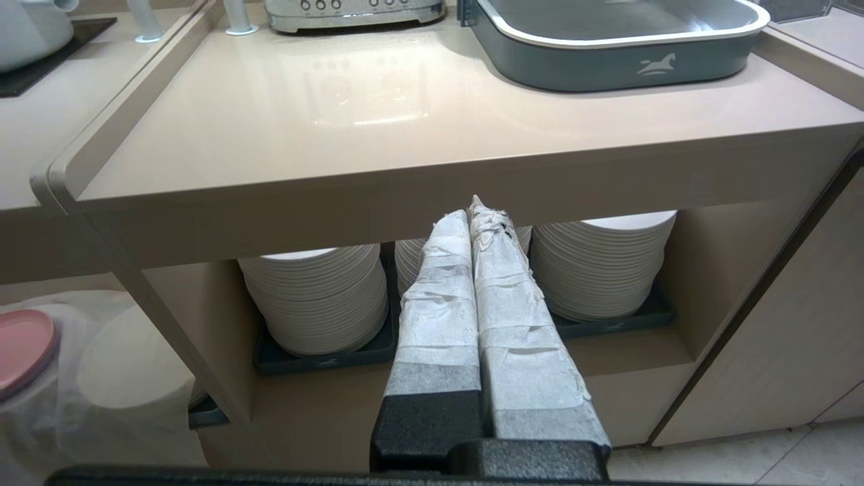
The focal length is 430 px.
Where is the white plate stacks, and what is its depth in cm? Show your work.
Position in the image: (318, 296)
Endpoints: (258, 309), (387, 294)
Size in the image = sqrt((387 - 258)**2 + (309 - 294)**2) = 130 px
Real size ~ 22.1 cm
Depth = focal length * real size / size in the image = 430 * 22.1 / 130 = 73.1 cm
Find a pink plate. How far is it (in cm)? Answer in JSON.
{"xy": [23, 344], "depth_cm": 73.6}
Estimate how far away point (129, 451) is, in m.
0.694
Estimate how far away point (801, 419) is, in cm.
104.2
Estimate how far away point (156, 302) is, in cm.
50.4
